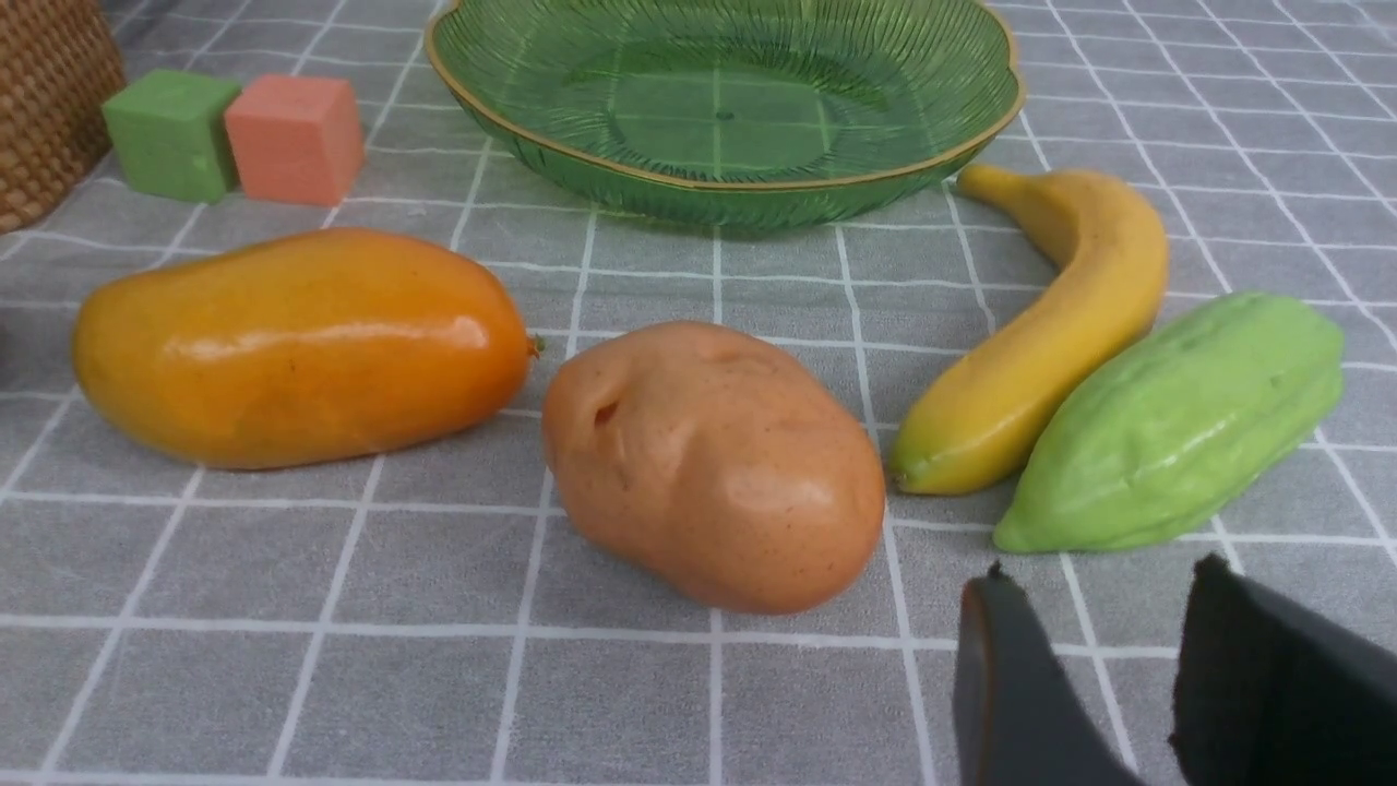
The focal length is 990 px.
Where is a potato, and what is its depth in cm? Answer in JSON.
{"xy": [708, 464], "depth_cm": 21.8}
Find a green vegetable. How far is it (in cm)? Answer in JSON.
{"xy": [1180, 420], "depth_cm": 25.8}
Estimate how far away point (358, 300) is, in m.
0.26
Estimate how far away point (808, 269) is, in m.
0.37
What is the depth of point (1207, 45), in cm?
54.4
